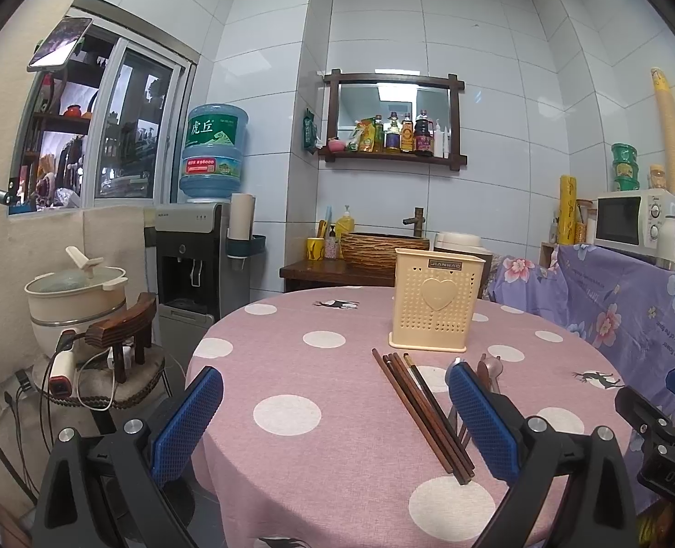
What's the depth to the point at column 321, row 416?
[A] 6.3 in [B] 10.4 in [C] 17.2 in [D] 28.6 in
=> B
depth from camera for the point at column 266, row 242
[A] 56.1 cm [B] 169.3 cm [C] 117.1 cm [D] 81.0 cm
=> C
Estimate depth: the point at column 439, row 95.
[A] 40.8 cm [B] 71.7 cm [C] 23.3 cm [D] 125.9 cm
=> D
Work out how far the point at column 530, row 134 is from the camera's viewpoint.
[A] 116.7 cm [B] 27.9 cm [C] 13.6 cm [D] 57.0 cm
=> A
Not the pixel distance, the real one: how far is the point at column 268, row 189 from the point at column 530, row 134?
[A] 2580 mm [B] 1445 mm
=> B
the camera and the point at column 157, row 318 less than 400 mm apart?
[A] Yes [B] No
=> B
